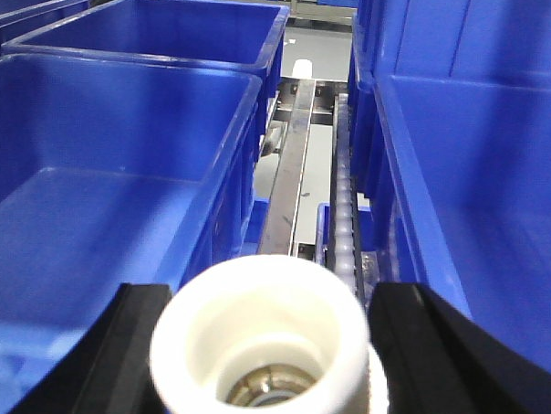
Q1. Say how far the white plastic valve seen at 263,339 is from the roller rail seen at 344,198. (Unit: centimeters)
A1. 49.9cm.

Q2. Say how far the surface at 77,235 is from the surface at 126,402. (Unit: centimeters)
A2. 49.3cm.

Q3. Say how far the surface at 544,20 is from the surface at 444,312. (Unit: centimeters)
A3. 53.0cm.

Q4. Say how far the surface at 227,228 is from the surface at 145,258. (Unit: centimeters)
A4. 12.3cm.

Q5. From the camera's point of view, is the roller rail seen at 344,198 or the white plastic valve seen at 263,339 farther away?
A5. The roller rail.

